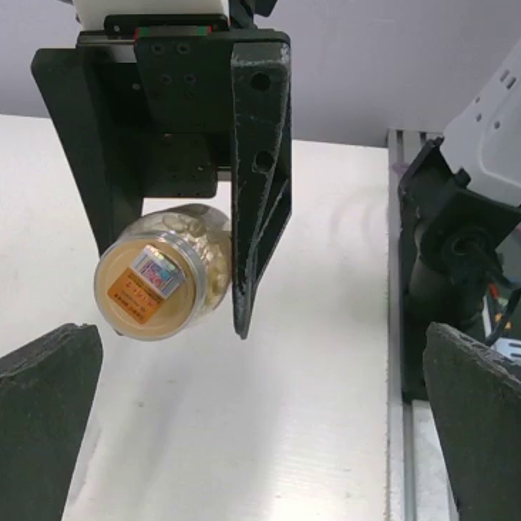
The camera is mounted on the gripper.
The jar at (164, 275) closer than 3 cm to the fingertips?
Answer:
No.
